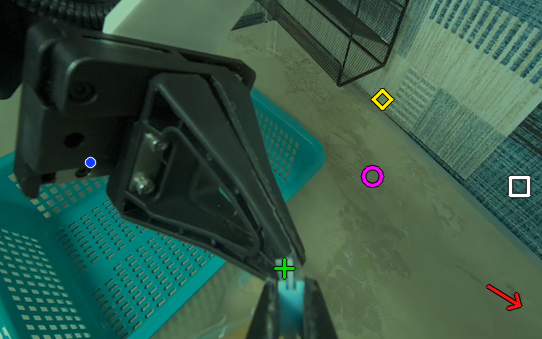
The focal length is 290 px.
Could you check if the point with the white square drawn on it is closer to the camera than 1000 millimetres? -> yes
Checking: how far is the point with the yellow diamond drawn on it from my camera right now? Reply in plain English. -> Looking through the camera, the point with the yellow diamond drawn on it is about 612 millimetres away.
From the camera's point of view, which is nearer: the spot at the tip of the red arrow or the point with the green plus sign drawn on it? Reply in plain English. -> Comparing the spot at the tip of the red arrow with the point with the green plus sign drawn on it, the nearer to the camera is the point with the green plus sign drawn on it.
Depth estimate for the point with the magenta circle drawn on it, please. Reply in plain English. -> In this image, the depth of the point with the magenta circle drawn on it is roughly 501 millimetres.
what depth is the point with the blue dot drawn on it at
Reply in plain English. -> From the viewpoint of this photo, the point with the blue dot drawn on it is 119 millimetres away.
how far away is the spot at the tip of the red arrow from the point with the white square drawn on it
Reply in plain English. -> Between the point with the white square drawn on it and the spot at the tip of the red arrow, the distance is 167 millimetres.
